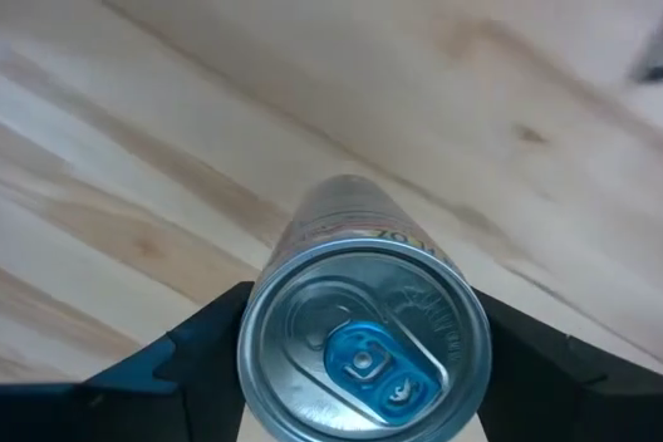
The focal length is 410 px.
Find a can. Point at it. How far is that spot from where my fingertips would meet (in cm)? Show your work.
Where the fingertips would meet: pixel (353, 301), depth ≈ 11.0 cm
Can: pixel (364, 343), depth ≈ 8.6 cm
Ahead = object depth - fingertip depth = 8.6 - 11.0 = -2.4 cm
Right of the fingertips ≈ 0.0 cm
Down from the fingertips ≈ 0.5 cm
Straight-line distance = √(ahead² + right² + down²) = √((-2.4)² + 0.0² + 0.5²) = 2.5 cm
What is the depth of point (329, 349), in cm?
8.6
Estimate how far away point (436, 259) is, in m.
0.084
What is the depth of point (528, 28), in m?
0.263
